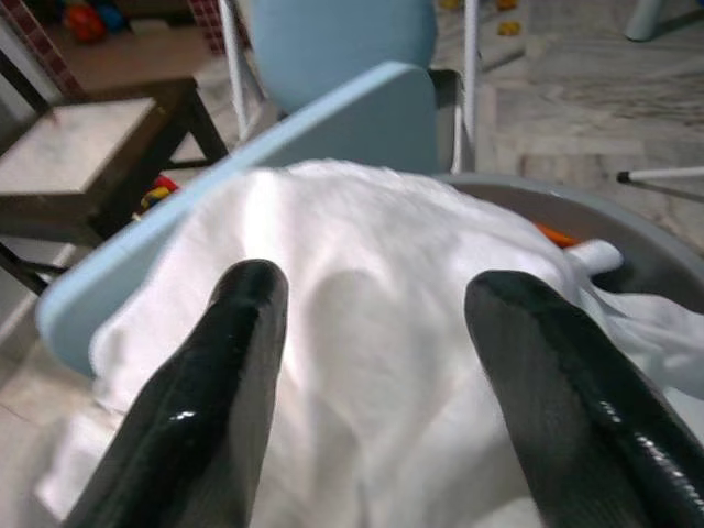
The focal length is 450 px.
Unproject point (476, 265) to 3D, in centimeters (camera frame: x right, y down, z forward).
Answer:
(3.7, 0.1, 13.7)

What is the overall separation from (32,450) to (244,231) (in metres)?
1.056

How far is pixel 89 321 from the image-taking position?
12.08 inches

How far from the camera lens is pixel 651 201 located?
1.022m

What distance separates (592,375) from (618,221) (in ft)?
1.068

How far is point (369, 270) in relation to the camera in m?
0.131

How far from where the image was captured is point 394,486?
10.2cm

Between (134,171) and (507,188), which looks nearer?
(507,188)

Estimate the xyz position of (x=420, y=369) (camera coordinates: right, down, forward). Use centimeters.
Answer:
(1.6, 2.6, 11.1)

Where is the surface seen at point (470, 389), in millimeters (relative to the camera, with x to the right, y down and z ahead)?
(27, 30, 106)

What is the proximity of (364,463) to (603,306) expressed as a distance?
166 mm

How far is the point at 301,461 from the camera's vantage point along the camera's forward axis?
10.8 cm

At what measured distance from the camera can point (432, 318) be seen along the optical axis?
119 mm

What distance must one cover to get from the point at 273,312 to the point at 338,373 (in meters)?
0.036

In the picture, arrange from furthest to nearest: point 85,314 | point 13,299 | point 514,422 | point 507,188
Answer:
point 13,299
point 507,188
point 85,314
point 514,422

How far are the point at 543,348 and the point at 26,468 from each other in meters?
1.148

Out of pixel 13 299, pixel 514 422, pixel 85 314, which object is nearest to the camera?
pixel 514 422

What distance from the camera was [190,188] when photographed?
1.105 ft

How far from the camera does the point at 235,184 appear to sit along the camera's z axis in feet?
0.579

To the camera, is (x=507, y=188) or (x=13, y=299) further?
(x=13, y=299)

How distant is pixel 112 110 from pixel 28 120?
208mm

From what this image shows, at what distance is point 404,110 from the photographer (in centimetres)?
41.9

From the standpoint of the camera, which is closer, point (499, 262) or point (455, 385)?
point (455, 385)
